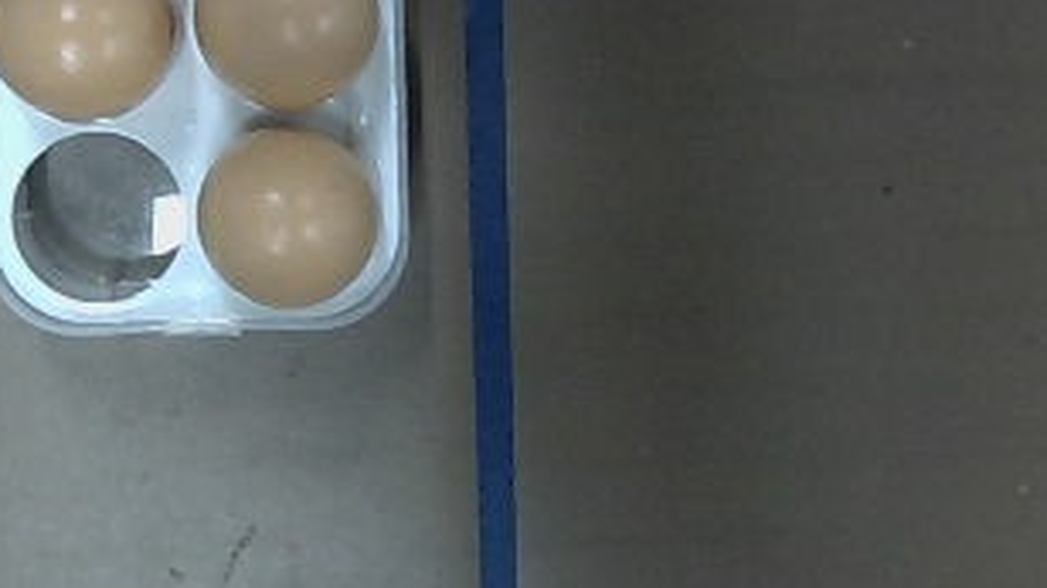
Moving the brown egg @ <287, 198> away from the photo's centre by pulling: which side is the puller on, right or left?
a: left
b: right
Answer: a
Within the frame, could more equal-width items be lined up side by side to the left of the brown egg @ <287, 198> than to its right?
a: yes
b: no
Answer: b
